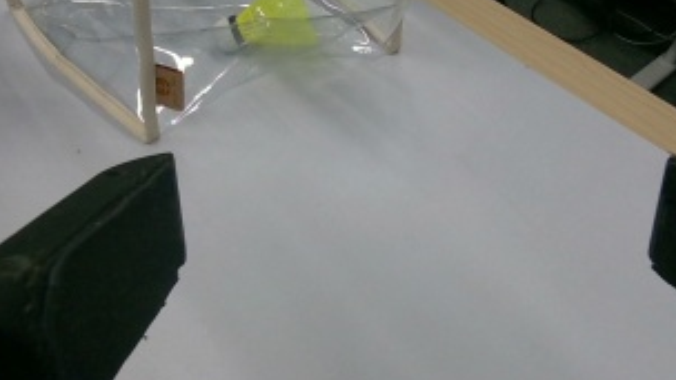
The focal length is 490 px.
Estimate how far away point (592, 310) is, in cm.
27.7
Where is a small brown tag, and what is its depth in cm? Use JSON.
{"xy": [170, 90], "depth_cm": 30.5}
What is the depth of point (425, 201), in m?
0.316
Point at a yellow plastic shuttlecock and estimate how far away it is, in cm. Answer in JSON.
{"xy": [272, 23], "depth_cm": 37.2}
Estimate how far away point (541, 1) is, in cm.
170.0
